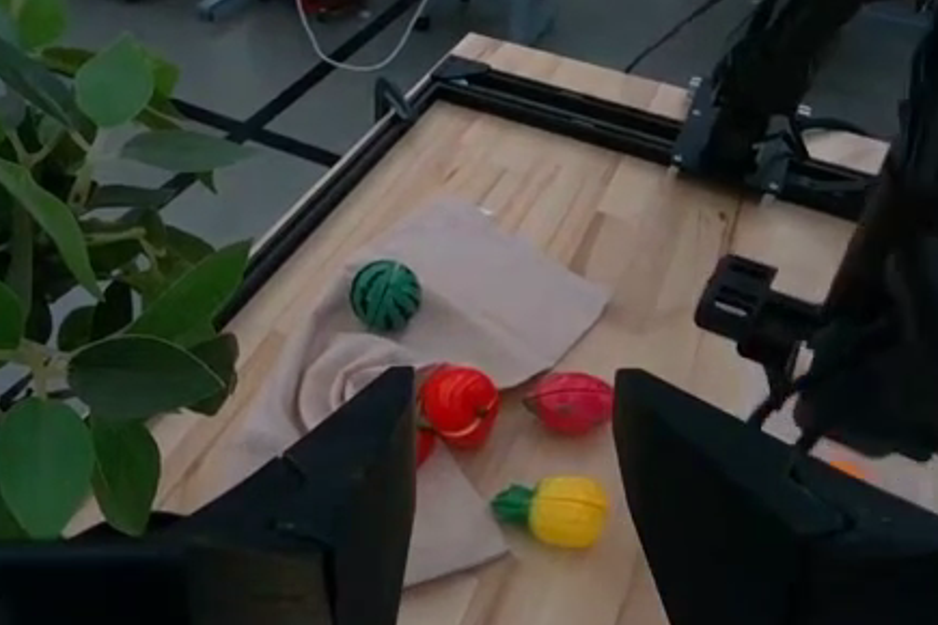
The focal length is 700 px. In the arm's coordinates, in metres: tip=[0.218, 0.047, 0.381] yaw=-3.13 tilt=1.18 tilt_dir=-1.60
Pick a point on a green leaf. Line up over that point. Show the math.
Green leaf: at (46, 460)
Where the gripper would land: below the image
Gap right in the image ≈ -0.096 m
Gap up in the image ≈ 0.017 m
Image right, in the arm's axes = (cos(yaw), sin(yaw)) = (cos(-3.13), sin(-3.13)) = (-1.000, -0.012)
Image up, in the arm's axes = (-sin(yaw), cos(yaw)) = (0.012, -1.000)
Move = gap right * image right + gap up * image up = -0.096 * (-1.000, -0.012) + 0.017 * (0.012, -1.000) = (0.096, -0.016) m
Target = tip + move = (0.218, 0.047) + (0.096, -0.016) = (0.314, 0.031) m
Length of the move = sqrt(0.096^2 + (-0.016)^2) = 0.097 m
Already lined up (within 0.02 m)? 0.097 >= 0.02, so no
